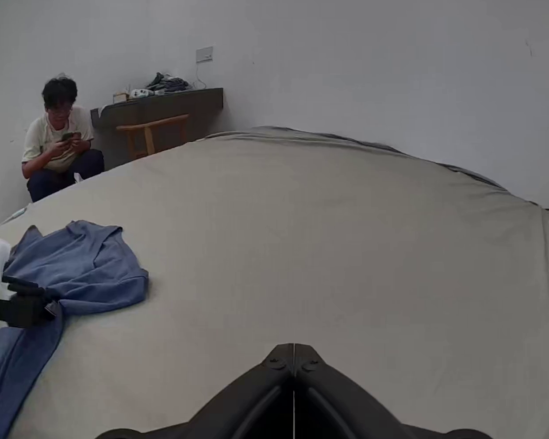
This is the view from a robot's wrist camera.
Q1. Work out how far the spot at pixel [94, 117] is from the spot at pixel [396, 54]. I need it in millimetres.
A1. About 1949 mm, straight-line.

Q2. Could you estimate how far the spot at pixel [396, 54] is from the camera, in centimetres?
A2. I'd say 88.0 cm.

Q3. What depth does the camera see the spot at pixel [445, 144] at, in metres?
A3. Its depth is about 0.918 m.

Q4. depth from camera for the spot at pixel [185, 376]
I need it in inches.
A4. Its depth is about 8.5 in.

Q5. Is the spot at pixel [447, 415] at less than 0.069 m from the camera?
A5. no

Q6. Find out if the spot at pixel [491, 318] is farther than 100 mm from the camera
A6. yes

